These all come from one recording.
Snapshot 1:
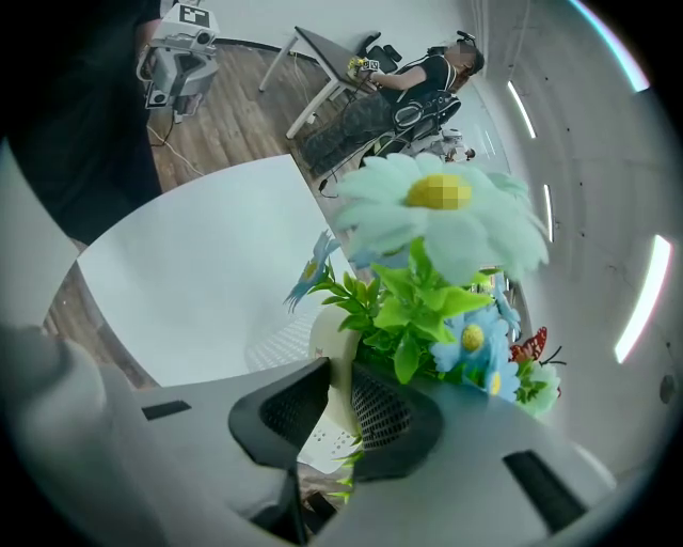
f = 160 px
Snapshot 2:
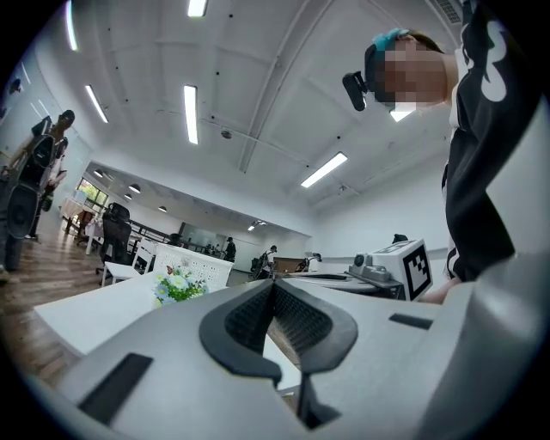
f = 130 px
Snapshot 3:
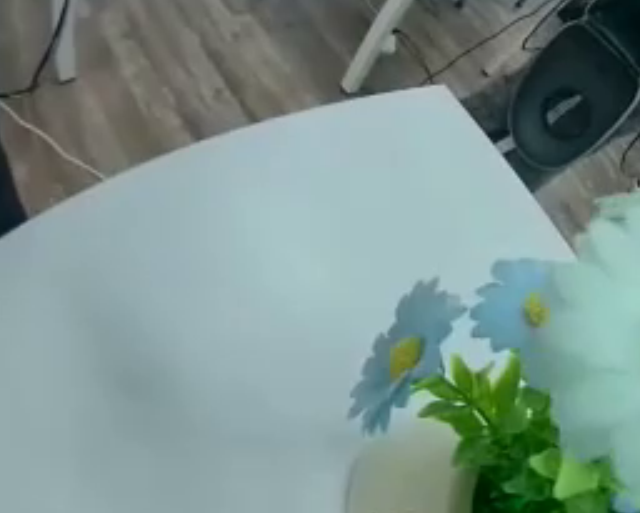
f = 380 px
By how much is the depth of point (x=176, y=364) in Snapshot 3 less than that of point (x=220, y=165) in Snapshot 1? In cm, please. 65.4 cm
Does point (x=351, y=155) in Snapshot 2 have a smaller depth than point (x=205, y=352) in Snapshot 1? no
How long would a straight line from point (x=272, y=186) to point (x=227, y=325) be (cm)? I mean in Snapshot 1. 37.9 cm
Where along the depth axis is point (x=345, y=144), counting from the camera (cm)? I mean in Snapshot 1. 115.4 cm
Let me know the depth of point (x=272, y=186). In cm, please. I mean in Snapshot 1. 39.6 cm
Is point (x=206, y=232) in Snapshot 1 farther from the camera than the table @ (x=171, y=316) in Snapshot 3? yes
